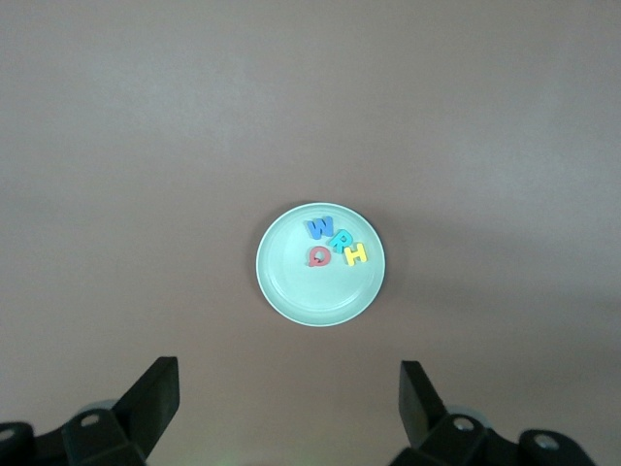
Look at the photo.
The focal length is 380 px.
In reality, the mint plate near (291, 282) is 20.0 cm wide.
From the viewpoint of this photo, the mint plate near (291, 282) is 60.9 cm away.
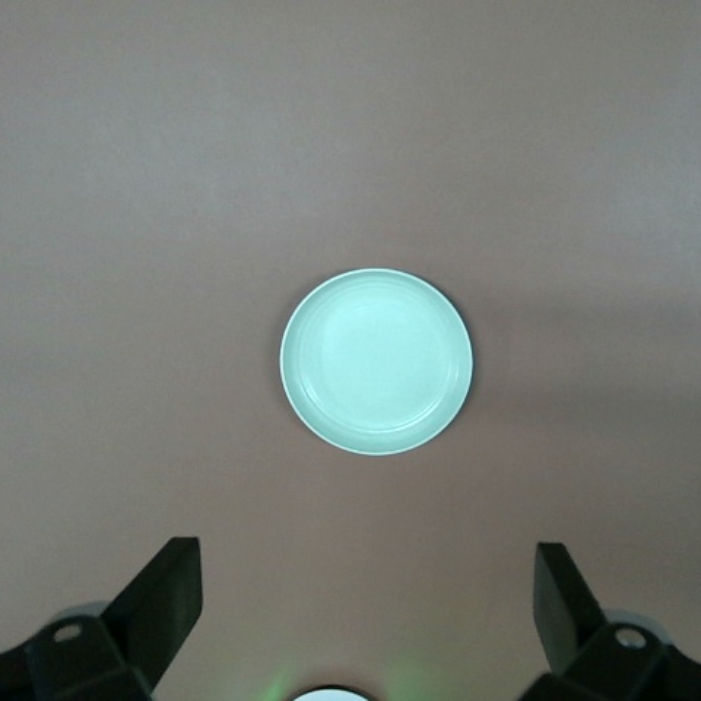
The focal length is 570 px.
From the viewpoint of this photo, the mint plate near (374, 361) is 60.8 cm away.
